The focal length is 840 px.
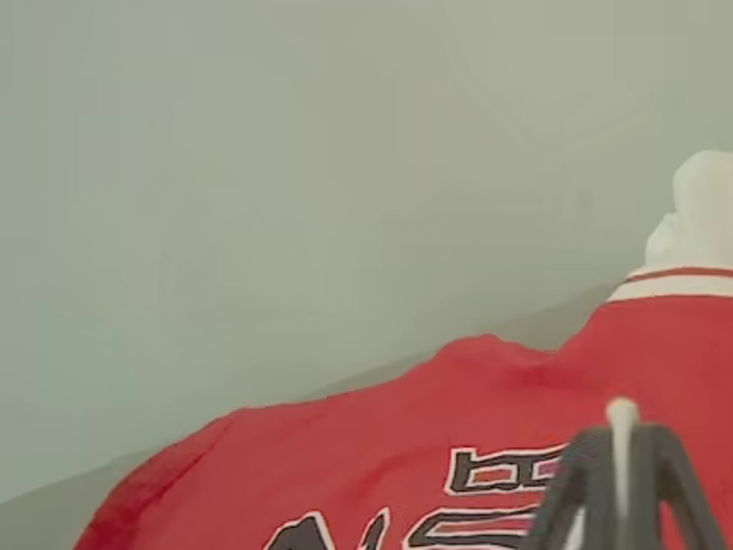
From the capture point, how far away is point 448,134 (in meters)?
0.59

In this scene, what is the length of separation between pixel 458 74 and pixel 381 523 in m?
0.33

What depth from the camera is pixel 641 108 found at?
1.709ft

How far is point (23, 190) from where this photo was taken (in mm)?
760

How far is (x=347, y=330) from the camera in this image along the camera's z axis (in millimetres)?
696

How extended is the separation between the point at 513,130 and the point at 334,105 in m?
0.12

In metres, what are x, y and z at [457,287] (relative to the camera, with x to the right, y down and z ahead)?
(0.065, 0.008, 0.636)

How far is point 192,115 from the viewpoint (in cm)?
66.3

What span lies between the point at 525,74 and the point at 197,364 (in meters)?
0.39

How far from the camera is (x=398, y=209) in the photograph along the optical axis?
62.7 cm

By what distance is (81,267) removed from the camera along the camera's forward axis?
77.5 centimetres

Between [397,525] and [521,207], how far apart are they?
31.9 centimetres

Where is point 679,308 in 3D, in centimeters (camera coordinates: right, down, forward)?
(11.8, 0.9, 31.1)

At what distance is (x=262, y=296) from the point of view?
2.342 ft

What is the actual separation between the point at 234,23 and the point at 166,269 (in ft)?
0.69

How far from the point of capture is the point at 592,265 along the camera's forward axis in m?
0.58

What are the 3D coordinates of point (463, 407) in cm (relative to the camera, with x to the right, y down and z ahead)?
(4.0, 5.7, 37.0)

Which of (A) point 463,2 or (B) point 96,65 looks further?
(B) point 96,65

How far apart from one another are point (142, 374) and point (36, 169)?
179 mm
